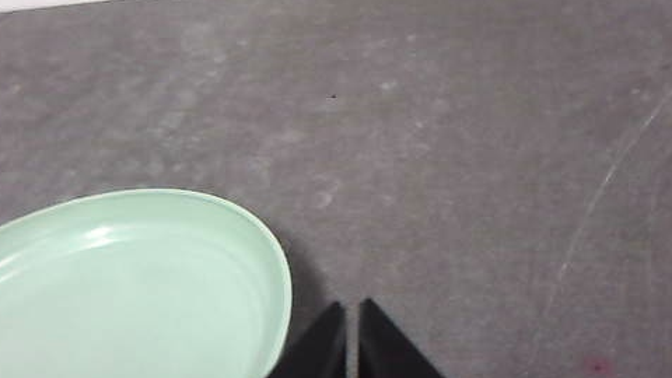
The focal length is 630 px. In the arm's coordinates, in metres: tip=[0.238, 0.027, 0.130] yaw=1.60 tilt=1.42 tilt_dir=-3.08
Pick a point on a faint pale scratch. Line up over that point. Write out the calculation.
Faint pale scratch: at (612, 171)
Going straight down, the gripper lands: below the picture
Gap right in the picture ≈ 0.122 m
Gap up in the picture ≈ 0.208 m
Picture right, in the arm's axes = (cos(yaw), sin(yaw)) = (cos(1.60), sin(1.60)) = (-0.029, 1.000)
Picture up, in the arm's axes = (-sin(yaw), cos(yaw)) = (-1.000, -0.029)
Move = gap right × picture right + gap up × picture up = 0.122 × (-0.029, 1.000) + 0.208 × (-1.000, -0.029) = (-0.212, 0.116) m
Target = tip + move = (0.238, 0.027) + (-0.212, 0.116) = (0.026, 0.143) m
Distance to move = √((-0.212)² + 0.116²) = 0.242 m
Already lined up (within 0.02 m)? 0.242 ≥ 0.02, so no
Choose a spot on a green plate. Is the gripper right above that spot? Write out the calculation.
Green plate: at (72, 340)
Going straight down, the gripper lands: below the picture
Gap right in the picture ≈ -0.152 m
Gap up in the picture ≈ 0.123 m
Picture right, in the arm's axes = (cos(yaw), sin(yaw)) = (cos(1.60), sin(1.60)) = (-0.029, 1.000)
Picture up, in the arm's axes = (-sin(yaw), cos(yaw)) = (-1.000, -0.029)
Move = gap right × picture right + gap up × picture up = -0.152 × (-0.029, 1.000) + 0.123 × (-1.000, -0.029) = (-0.119, -0.156) m
Target = tip + move = (0.238, 0.027) + (-0.119, -0.156) = (0.119, -0.129) m
Distance to move = √((-0.119)² + (-0.156)²) = 0.196 m
Lined up (within 0.02 m)? 0.196 ≥ 0.02, so no
